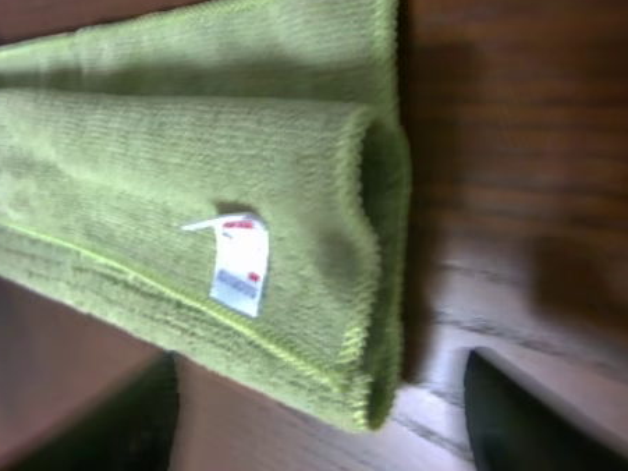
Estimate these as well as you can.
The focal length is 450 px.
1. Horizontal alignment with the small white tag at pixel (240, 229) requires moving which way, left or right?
Left
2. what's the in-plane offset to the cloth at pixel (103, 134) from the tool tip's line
7 cm left; 3 cm up
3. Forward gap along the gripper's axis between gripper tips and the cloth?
7 cm
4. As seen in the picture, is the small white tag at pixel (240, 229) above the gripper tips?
Yes
